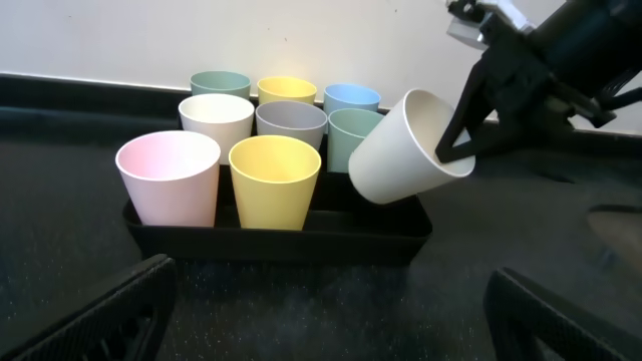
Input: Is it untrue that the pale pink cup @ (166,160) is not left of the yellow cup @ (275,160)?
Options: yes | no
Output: yes
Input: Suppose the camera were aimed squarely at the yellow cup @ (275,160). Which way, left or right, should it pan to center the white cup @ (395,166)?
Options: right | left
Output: right
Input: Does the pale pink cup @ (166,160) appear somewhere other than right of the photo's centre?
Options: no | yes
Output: yes
